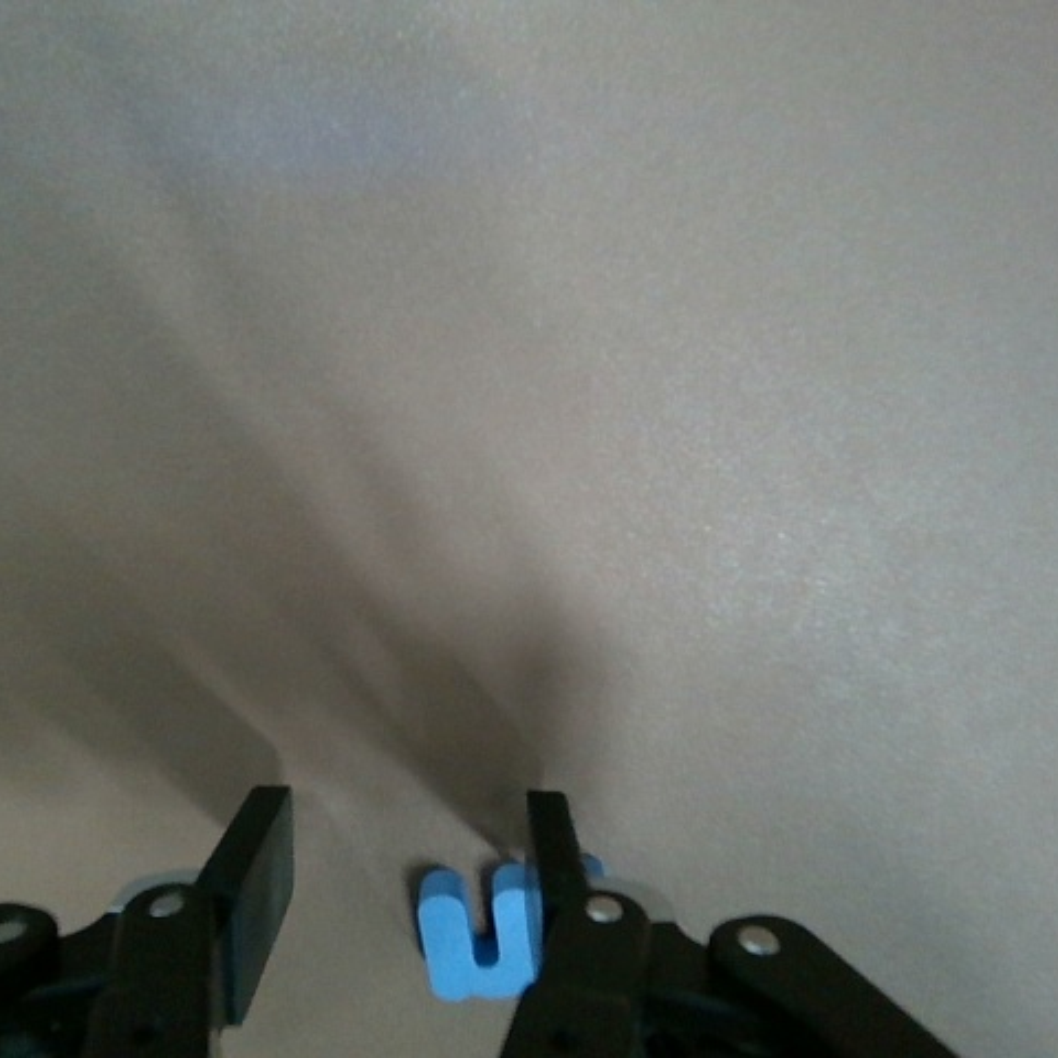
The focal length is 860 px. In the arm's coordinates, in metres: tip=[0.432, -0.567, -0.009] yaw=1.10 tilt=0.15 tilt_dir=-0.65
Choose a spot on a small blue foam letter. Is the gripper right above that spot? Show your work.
Small blue foam letter: pixel (448, 953)
Spot straight below the gripper: (407, 860)
Error right in the image: about 0.008 m
Error up in the image: about -0.014 m
Image right, in the arm's axes = (cos(yaw), sin(yaw)) = (cos(1.10), sin(1.10)) = (0.454, 0.891)
Image up, in the arm's axes = (-sin(yaw), cos(yaw)) = (-0.891, 0.454)
Move = error right * image right + error up * image up = 0.008 * (0.454, 0.891) + (-0.014) * (-0.891, 0.454) = (0.016, 0.001) m
Target = tip + move = (0.432, -0.567) + (0.016, 0.001) = (0.448, -0.566) m
Length of the move = sqrt(0.016^2 + 0.001^2) = 0.016 m
Lined up (within 0.02 m)? 0.016 < 0.02, so yes
